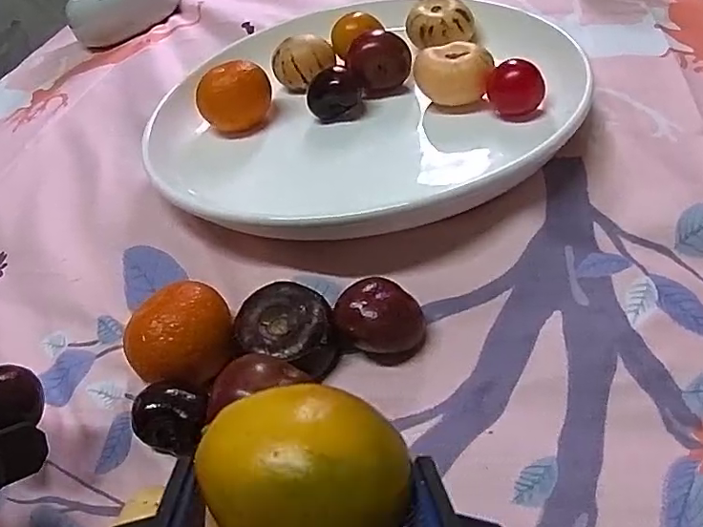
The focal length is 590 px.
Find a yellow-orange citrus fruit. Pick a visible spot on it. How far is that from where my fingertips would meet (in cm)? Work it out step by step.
Where the fingertips would meet: pixel (312, 488), depth: about 12.9 cm
Yellow-orange citrus fruit: pixel (304, 481), depth: about 10.3 cm
Forward = object depth - fingertip depth = 10.3 - 12.9 = -2.6 cm
Right of the fingertips: about -0.2 cm
Down from the fingertips: about -0.9 cm
Straight-line distance = sqrt(forward^2 + right^2 + down^2) = sqrt((-2.6)^2 + (-0.2)^2 + (-0.9)^2) = 2.8 cm
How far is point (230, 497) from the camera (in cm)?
10.8
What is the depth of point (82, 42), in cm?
61.4
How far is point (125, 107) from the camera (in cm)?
44.8
